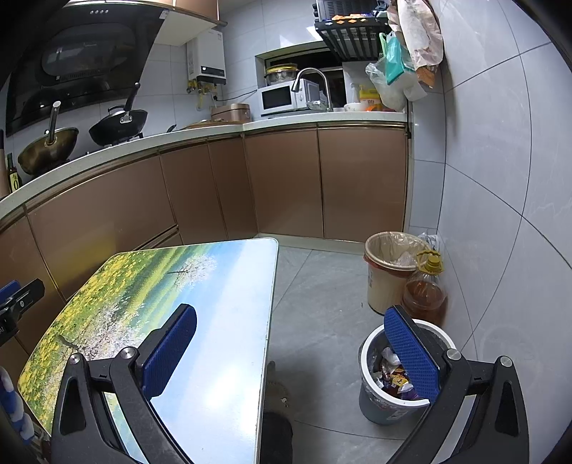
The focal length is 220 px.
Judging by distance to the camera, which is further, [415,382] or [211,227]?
[211,227]

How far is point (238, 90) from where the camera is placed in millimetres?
1496

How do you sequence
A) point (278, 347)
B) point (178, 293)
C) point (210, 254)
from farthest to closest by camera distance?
point (278, 347), point (210, 254), point (178, 293)

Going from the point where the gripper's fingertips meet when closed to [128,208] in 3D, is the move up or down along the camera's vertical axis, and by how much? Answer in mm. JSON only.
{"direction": "up", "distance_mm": 158}

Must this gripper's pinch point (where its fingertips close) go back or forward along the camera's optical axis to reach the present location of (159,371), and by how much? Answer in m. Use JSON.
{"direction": "back", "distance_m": 0.065}

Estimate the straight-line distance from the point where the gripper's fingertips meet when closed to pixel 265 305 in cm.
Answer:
21.8

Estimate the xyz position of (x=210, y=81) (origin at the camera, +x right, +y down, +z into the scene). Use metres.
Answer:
(-0.628, -1.265, 1.299)

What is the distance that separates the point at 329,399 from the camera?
550 millimetres

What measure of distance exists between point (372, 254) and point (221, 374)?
0.655 m

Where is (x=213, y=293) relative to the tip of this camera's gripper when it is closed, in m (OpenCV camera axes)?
(-0.139, 0.054, 0.242)

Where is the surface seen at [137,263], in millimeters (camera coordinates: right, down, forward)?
(-420, 54, 500)

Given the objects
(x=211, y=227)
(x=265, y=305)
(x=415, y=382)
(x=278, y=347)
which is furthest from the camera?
(x=211, y=227)

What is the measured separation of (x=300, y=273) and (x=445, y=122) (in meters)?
1.002

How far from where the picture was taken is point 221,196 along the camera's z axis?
1075 mm

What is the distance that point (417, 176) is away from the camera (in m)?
0.761

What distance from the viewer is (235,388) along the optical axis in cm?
21.1

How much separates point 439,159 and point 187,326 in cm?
94.7

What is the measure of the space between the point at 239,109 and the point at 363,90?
912mm

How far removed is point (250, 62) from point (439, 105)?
1533 mm

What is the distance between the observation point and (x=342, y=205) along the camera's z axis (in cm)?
113.1

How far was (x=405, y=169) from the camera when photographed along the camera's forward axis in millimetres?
908

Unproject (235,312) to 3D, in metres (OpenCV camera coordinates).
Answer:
(-0.087, 0.108, 0.328)

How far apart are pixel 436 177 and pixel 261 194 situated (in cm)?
95.7

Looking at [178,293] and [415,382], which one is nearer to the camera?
[415,382]

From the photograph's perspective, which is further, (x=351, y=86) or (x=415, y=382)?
(x=351, y=86)

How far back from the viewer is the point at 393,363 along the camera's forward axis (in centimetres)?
49.6

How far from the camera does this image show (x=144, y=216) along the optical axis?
674 millimetres
